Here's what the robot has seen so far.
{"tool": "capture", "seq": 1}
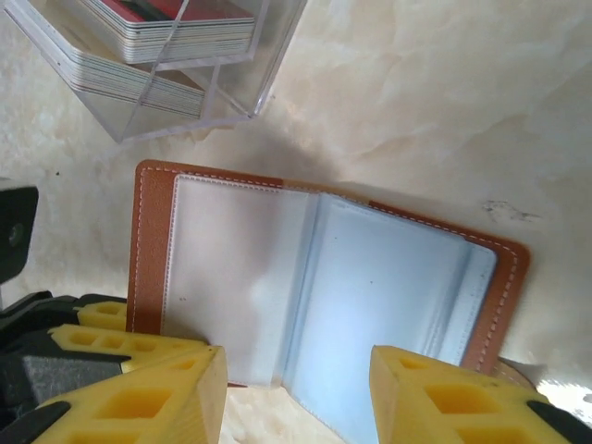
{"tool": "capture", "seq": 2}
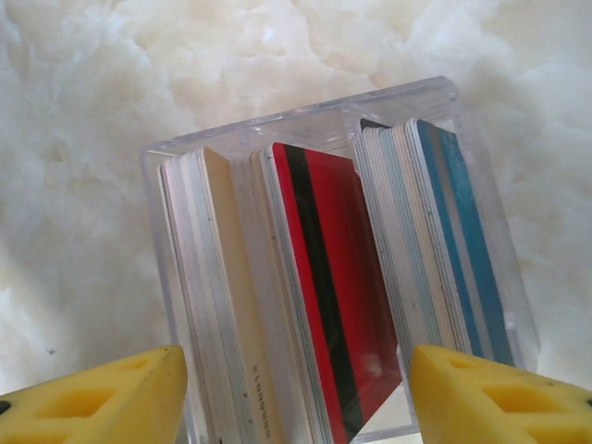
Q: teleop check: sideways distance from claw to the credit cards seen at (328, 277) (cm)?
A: 0.9 centimeters to the right
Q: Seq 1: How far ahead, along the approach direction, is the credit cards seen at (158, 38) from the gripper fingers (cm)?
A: About 8.0 centimeters
